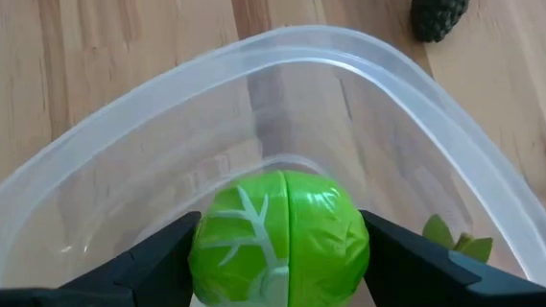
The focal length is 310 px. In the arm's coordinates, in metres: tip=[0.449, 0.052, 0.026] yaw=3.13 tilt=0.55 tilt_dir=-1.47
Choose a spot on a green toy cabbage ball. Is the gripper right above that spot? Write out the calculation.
Green toy cabbage ball: at (280, 251)
Going straight down, the gripper lands at: (282, 224)
Error right in the picture ≈ -0.001 m
Error up in the picture ≈ -0.008 m
Picture right, in the arm's axes = (cos(yaw), sin(yaw)) = (cos(3.13), sin(3.13)) = (-1.000, 0.012)
Picture up, in the arm's axes = (-sin(yaw), cos(yaw)) = (-0.012, -1.000)
Move = error right × picture right + error up × picture up = -0.001 × (-1.000, 0.012) + (-0.008) × (-0.012, -1.000) = (0.001, 0.008) m
Goal = tip + move = (0.449, 0.052) + (0.001, 0.008) = (0.450, 0.060) m
Distance to move = √(0.001² + 0.008²) = 0.008 m
Lined up (within 0.02 m)? 0.008 < 0.02, so yes
